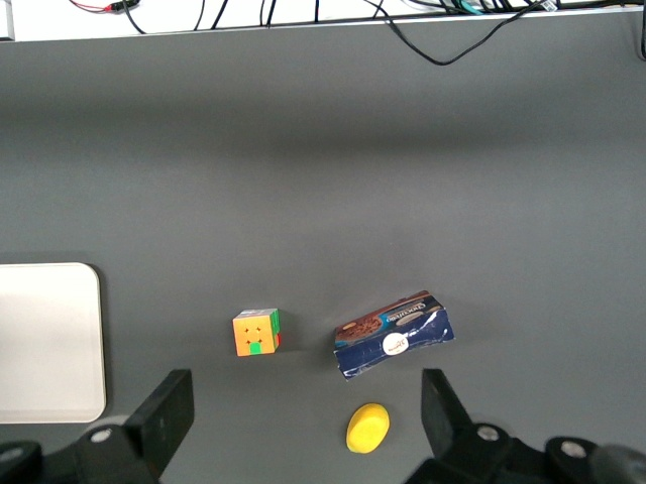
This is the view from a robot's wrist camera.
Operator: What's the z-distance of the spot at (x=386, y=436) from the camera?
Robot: around 0.637m
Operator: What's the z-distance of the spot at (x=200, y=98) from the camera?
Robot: around 0.616m
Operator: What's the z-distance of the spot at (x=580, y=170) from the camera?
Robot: around 0.608m
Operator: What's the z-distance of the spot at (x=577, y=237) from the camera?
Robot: around 0.613m
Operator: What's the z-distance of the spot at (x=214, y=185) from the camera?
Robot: around 0.621m
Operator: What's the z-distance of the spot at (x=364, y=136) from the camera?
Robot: around 0.612m
